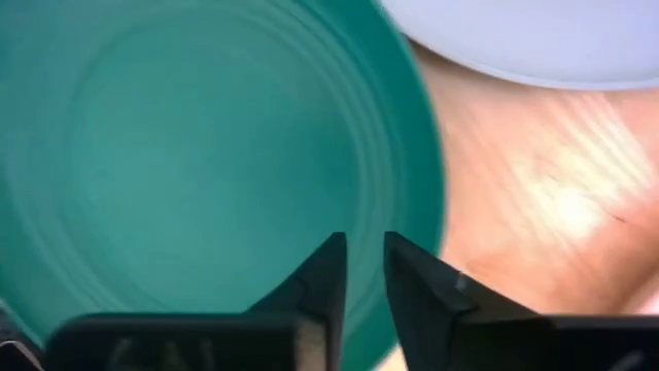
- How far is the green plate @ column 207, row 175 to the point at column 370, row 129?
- It comes to 3.4 inches.
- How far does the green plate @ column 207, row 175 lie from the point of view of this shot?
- I'd estimate 6.8 inches.
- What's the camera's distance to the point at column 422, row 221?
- That's 6.1 inches.
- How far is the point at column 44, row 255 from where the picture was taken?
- About 6.9 inches.
